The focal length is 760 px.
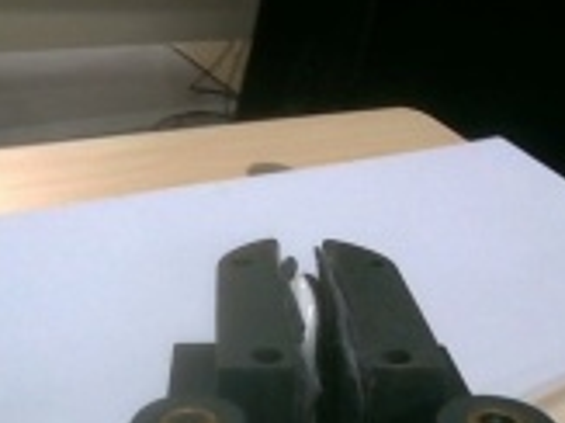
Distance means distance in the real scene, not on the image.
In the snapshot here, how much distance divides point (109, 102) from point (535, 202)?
1.36 meters

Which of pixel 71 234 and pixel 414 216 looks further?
pixel 414 216

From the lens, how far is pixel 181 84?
1989 millimetres

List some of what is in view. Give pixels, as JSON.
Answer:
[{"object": "thin white spoon", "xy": [303, 296]}]

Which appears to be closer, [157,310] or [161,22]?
[157,310]

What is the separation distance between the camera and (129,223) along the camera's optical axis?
1.407ft

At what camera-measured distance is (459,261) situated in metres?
0.50

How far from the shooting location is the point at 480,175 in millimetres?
615

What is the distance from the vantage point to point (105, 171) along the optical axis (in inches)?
19.94

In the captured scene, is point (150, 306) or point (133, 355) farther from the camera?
point (150, 306)

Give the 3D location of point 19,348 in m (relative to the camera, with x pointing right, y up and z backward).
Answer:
(-0.119, -0.062, -0.328)

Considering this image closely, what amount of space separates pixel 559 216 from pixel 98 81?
1451 mm

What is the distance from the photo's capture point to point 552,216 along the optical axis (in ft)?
1.93

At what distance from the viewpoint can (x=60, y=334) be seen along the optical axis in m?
0.34

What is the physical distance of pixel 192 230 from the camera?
1.448 feet

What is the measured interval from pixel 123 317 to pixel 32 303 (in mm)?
44

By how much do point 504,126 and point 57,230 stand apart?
0.94 metres

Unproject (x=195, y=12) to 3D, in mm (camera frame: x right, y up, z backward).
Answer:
(-195, 438, -1679)
